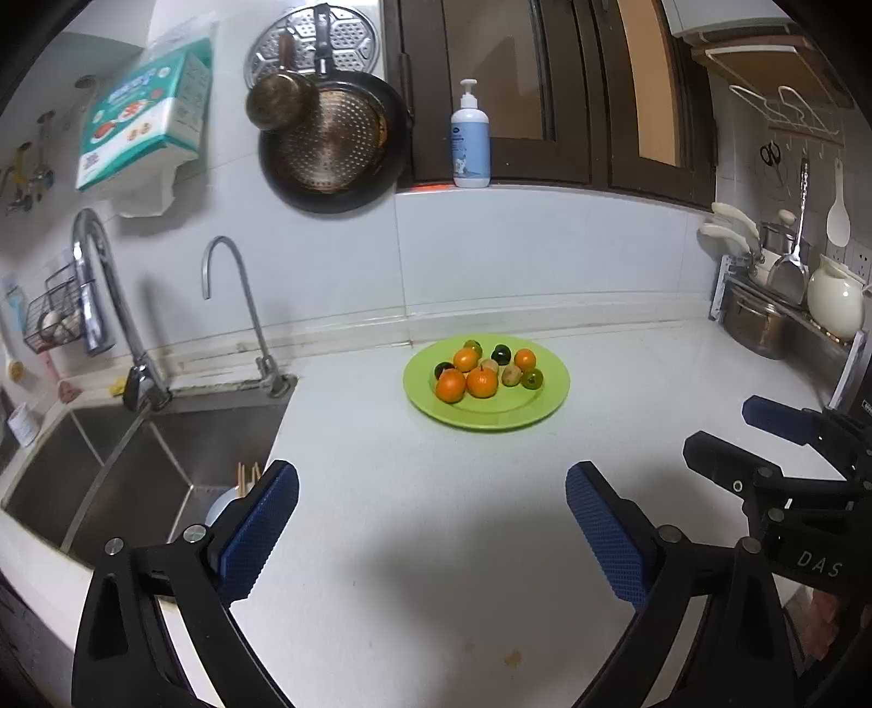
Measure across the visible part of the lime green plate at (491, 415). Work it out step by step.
True span ~ 21.7 cm
Edges: (402, 379), (569, 386)
Span in pixels = sqrt((569 - 402)**2 + (386 - 379)**2) = 167 px
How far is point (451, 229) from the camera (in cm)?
48.7
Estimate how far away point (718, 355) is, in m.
0.465
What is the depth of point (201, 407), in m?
0.470
